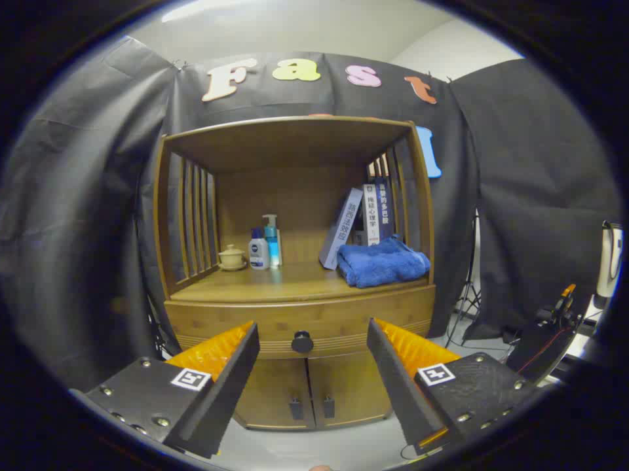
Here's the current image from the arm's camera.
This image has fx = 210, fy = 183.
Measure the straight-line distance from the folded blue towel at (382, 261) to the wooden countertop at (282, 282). 8.7 inches
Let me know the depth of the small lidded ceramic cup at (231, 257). 23.3 inches
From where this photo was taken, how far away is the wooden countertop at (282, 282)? 18.1 inches
